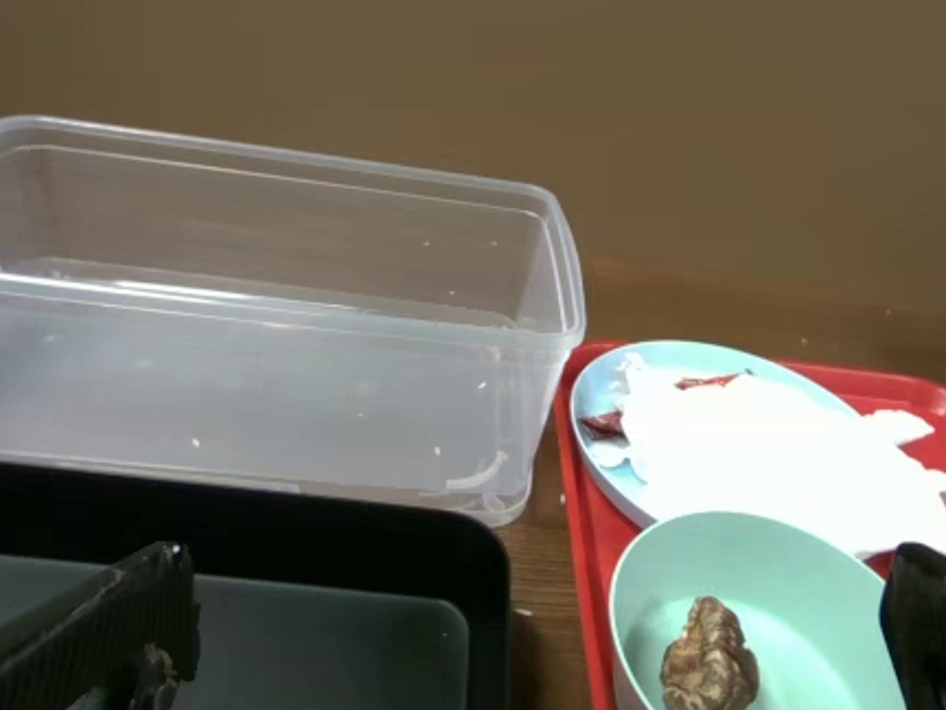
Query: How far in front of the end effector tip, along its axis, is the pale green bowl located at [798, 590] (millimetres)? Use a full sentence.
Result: The approach-axis offset between the TCP and the pale green bowl located at [798, 590] is 147 millimetres.
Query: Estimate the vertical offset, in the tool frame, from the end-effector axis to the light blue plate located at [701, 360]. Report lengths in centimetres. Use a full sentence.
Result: The TCP, moving up or down in gripper coordinates to center on the light blue plate located at [701, 360], needs to go 15.4 centimetres down.
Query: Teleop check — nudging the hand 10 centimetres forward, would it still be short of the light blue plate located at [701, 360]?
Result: yes
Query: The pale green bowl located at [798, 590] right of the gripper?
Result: yes
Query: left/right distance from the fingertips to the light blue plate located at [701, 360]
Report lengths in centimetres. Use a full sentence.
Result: The left/right gap between the gripper fingers and the light blue plate located at [701, 360] measures 10.4 centimetres right.
